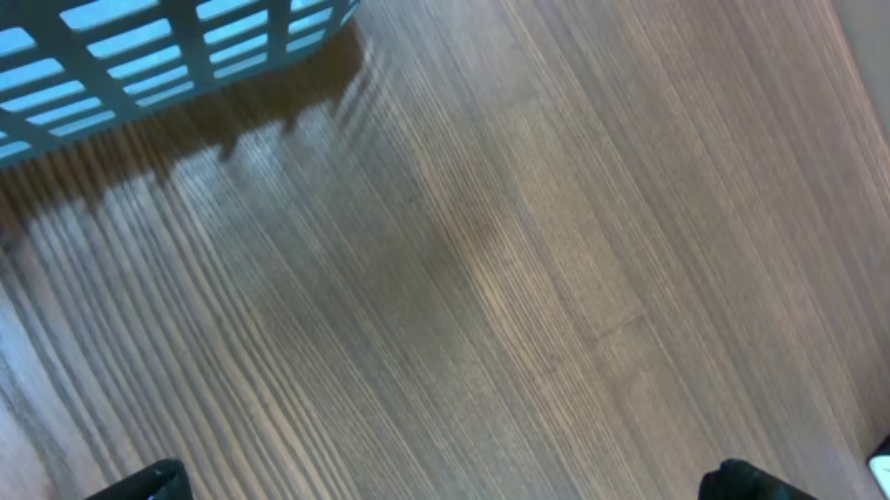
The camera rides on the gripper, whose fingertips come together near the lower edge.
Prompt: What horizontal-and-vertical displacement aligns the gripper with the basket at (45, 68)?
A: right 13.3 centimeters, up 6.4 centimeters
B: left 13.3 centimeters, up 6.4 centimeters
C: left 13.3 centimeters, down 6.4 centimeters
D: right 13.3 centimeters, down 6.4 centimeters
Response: B: left 13.3 centimeters, up 6.4 centimeters

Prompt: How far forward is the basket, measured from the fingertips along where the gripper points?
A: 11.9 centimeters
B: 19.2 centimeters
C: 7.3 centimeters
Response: A: 11.9 centimeters

